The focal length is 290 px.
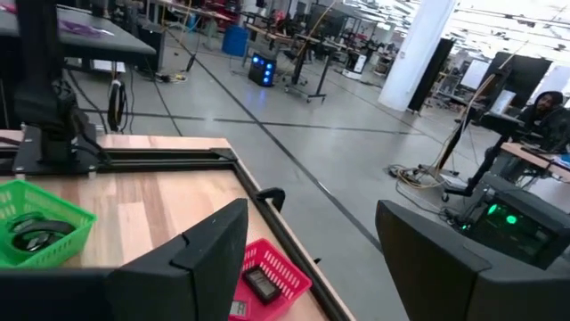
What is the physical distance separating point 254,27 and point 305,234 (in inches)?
177.32

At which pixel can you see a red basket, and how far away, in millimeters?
(271, 281), 469 millimeters

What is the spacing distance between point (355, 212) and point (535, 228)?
1.320m

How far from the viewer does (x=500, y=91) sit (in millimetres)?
2912

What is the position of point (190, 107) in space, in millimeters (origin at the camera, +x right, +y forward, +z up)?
(-1143, 3487, 647)

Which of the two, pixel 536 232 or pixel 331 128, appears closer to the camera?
pixel 536 232

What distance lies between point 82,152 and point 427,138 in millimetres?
5459

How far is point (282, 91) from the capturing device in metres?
5.307

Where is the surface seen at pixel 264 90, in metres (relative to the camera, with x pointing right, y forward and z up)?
(-0.365, 5.052, 1.230)

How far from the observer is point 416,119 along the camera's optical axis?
586.8cm

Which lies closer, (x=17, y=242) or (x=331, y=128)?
(x=17, y=242)

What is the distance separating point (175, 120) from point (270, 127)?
44.25 inches

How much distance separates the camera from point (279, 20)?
5.084 metres

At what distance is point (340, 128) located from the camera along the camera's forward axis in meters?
4.411

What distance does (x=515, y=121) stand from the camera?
2.750 m

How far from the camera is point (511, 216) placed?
2.286 metres

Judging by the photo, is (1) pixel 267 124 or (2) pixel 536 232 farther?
(1) pixel 267 124

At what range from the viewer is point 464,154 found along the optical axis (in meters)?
4.304
